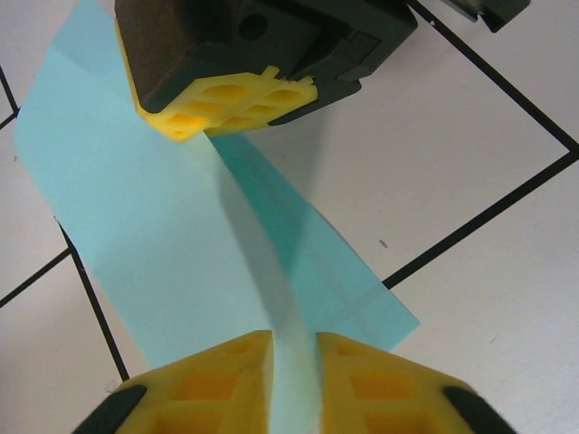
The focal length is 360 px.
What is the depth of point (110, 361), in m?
0.160
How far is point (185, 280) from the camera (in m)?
0.159
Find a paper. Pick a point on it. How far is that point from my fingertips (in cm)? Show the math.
Where the fingertips would meet: at (293, 349), depth ≈ 9.4 cm
Paper: at (205, 250), depth ≈ 15.9 cm
Ahead = object depth - fingertip depth = 15.9 - 9.4 = 6.5 cm
Right of the fingertips ≈ -3.8 cm
Down from the fingertips ≈ -2.0 cm
Distance = √(ahead² + right² + down²) = √(6.5² + (-3.8)² + (-2.0)²) = 7.8 cm
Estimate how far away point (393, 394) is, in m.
0.073
